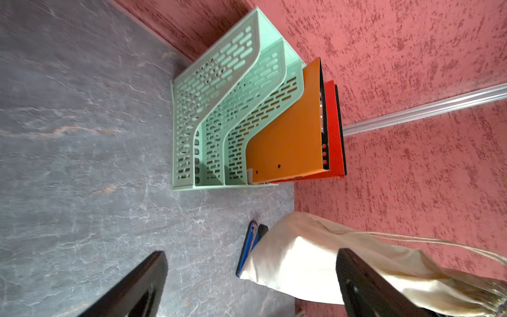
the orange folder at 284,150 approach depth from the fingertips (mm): 306
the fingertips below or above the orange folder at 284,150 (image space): below
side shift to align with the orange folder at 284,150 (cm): right: 7.4
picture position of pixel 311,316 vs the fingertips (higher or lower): lower
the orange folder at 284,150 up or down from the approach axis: down
